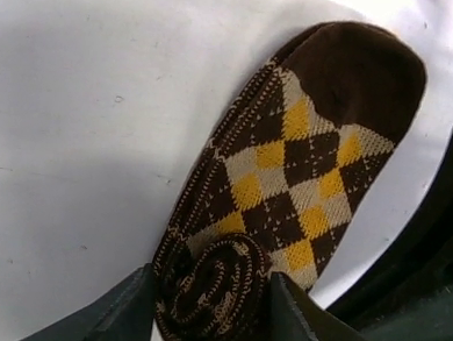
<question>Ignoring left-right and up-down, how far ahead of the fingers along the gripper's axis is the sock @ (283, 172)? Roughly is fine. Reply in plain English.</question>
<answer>Estimated 5 cm.</answer>
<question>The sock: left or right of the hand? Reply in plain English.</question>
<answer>For the sock, it's right.</answer>
